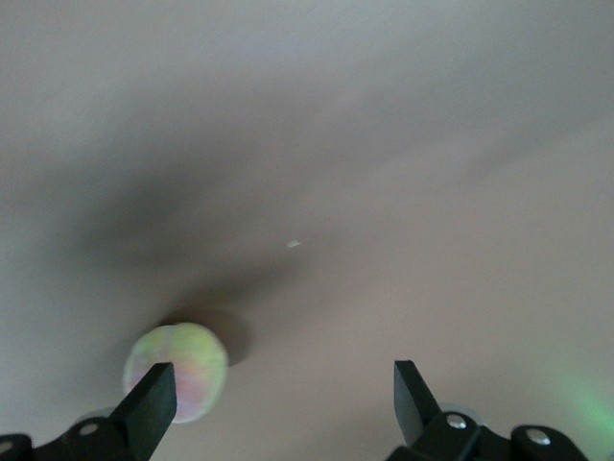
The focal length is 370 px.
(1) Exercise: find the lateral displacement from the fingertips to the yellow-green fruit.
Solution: 85 mm left.
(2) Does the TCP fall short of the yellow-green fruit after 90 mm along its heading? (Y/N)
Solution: Y.
